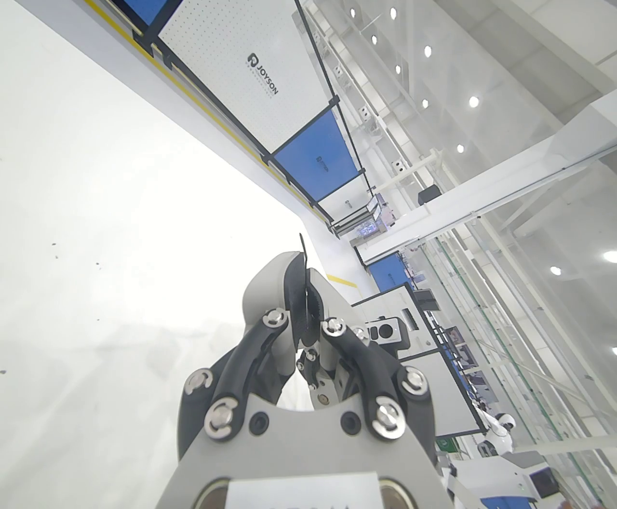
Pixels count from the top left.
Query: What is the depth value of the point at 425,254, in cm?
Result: 452.3 centimeters
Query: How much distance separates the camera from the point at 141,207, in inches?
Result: 9.6 inches
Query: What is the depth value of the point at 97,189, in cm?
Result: 20.7 centimeters
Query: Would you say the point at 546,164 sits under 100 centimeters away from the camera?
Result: no
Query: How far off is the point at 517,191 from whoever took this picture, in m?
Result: 2.659 meters
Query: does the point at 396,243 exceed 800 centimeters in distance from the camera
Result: no
